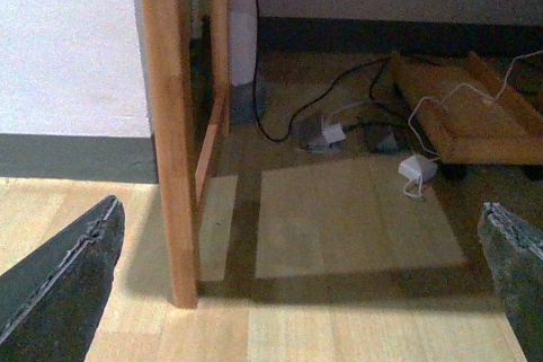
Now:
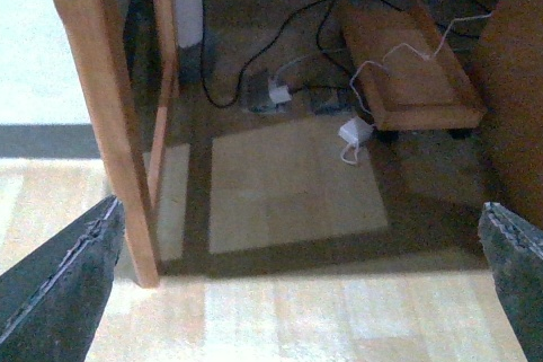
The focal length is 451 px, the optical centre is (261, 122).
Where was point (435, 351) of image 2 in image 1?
out of view
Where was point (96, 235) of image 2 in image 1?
on the gripper
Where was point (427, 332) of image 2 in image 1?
out of view
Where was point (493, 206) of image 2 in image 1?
on the gripper
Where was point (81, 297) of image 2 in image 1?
on the gripper
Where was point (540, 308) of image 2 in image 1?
on the gripper
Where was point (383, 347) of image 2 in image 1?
out of view
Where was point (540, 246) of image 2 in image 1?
on the gripper
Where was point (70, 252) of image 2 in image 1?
on the gripper
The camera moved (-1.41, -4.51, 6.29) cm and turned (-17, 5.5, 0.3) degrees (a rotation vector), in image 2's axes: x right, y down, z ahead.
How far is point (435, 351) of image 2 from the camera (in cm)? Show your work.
Same point in image 1: out of view, so can't triangulate
Depth ≈ 72.7 cm
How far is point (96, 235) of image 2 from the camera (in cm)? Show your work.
Same point in image 1: it moves with the camera, so can't triangulate
Depth ≈ 8.5 cm
